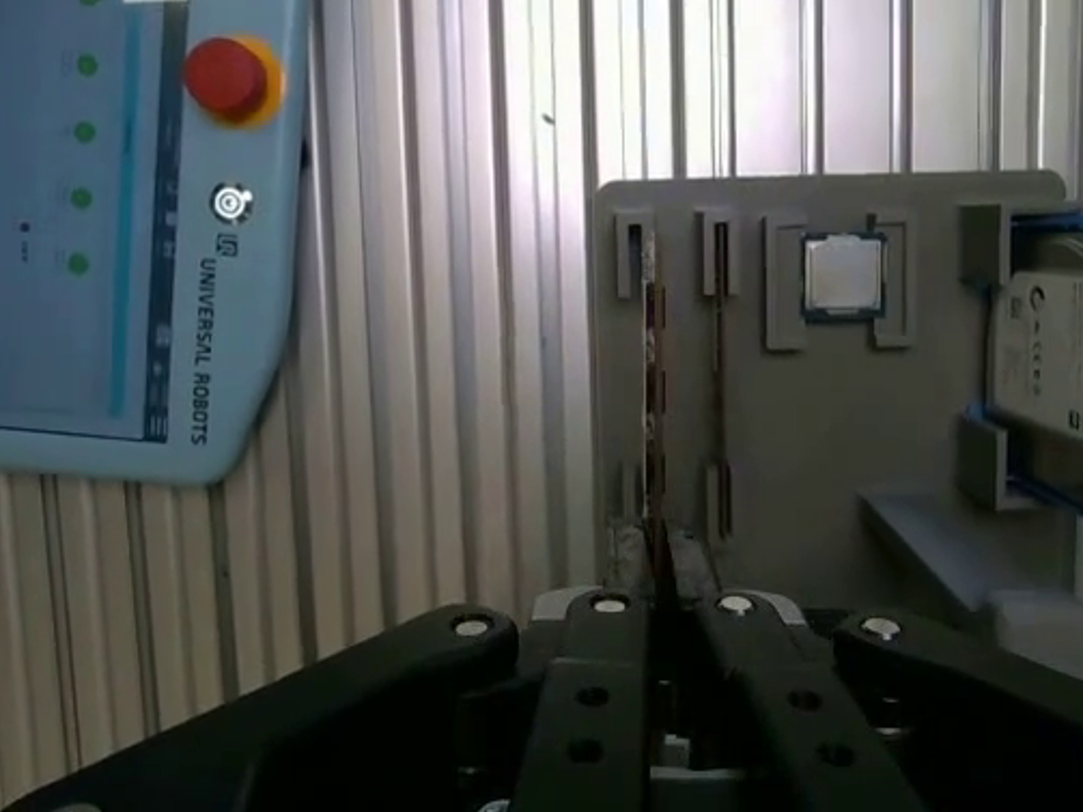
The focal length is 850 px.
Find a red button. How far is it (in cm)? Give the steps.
Pixel: (224, 74)
Endpoints: (209, 112), (243, 45)
Size in the image = sqrt((243 - 209)^2 + (112 - 45)^2) = 75 px
Actual size: about 2.9 cm
Distance from the camera = focal length * actual size / size in the image = 850 * 2.9 / 75 = 32.9 cm
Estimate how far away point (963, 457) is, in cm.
37.7
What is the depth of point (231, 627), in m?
0.407
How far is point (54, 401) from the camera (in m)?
0.364
